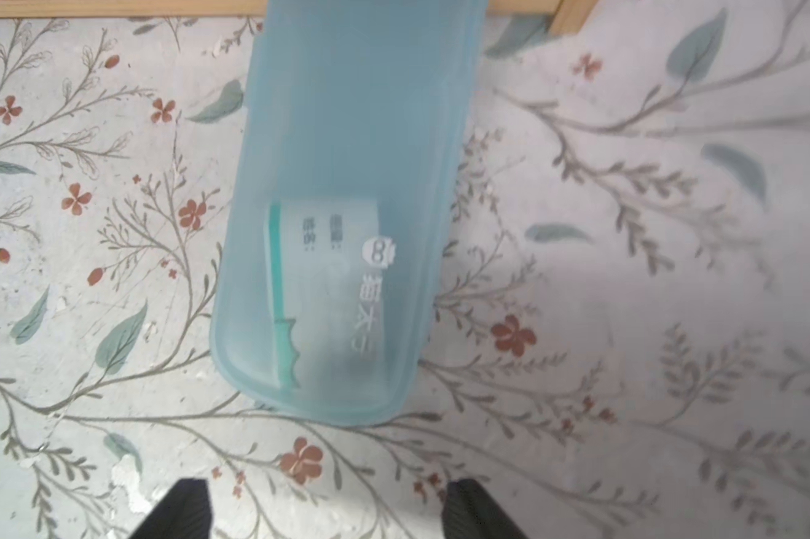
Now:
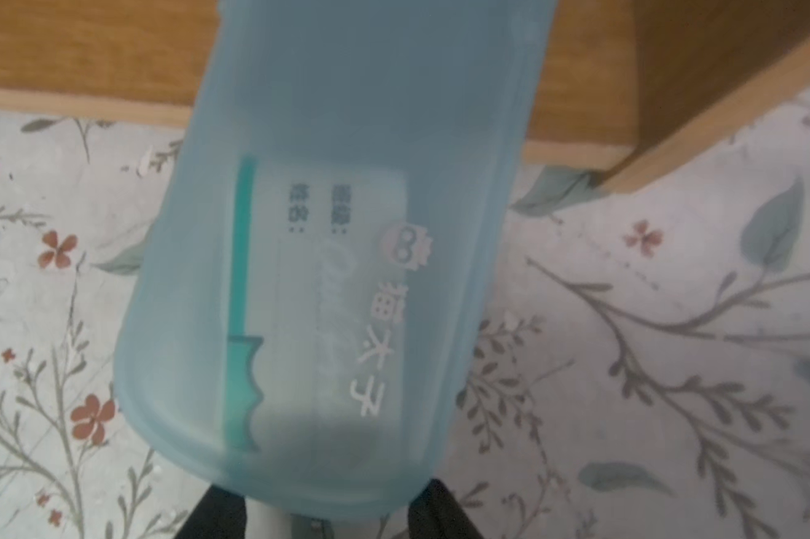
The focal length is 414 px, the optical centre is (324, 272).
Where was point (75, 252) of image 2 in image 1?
[174, 111]
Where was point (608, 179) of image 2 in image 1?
[553, 20]
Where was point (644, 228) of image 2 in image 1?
[588, 59]
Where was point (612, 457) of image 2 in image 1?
[551, 220]
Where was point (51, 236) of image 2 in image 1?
[158, 102]
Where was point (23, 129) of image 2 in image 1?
[134, 32]
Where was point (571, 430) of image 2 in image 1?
[521, 203]
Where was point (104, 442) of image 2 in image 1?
[200, 227]
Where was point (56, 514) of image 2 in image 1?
[173, 271]
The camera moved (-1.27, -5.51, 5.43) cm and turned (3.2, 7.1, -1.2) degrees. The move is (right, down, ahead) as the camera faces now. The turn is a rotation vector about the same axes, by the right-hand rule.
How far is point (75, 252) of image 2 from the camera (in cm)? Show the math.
In image 1: (174, 111)
Lens distortion: small, but non-square pixels can throw off triangulation
Estimated depth ≈ 13.2 cm
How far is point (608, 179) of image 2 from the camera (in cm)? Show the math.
In image 1: (553, 20)
Lens distortion: small, but non-square pixels can throw off triangulation
Estimated depth ≈ 12.1 cm
